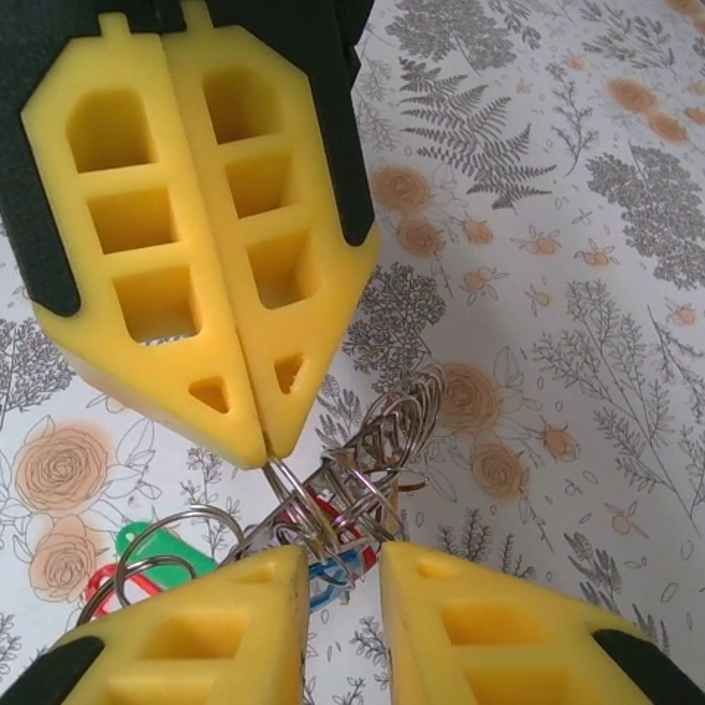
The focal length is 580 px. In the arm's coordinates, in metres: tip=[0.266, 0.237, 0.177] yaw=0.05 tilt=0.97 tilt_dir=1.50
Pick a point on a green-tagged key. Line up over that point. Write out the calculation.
Green-tagged key: at (163, 542)
Spot straight below the gripper: (274, 639)
Error right in the picture ≈ -0.048 m
Error up in the picture ≈ 0.037 m
Picture right, in the arm's axes = (cos(yaw), sin(yaw)) = (cos(0.05), sin(0.05)) = (0.999, 0.050)
Picture up, in the arm's axes = (-sin(yaw), cos(yaw)) = (-0.050, 0.999)
Move = error right × picture right + error up × picture up = -0.048 × (0.999, 0.050) + 0.037 × (-0.050, 0.999) = (-0.050, 0.035) m
Goal = tip + move = (0.266, 0.237) + (-0.050, 0.035) = (0.216, 0.272) m
Length of the move = √((-0.050)² + 0.035²) = 0.061 m
Lined up before the move (within 0.02 m)? 0.061 ≥ 0.02, so no
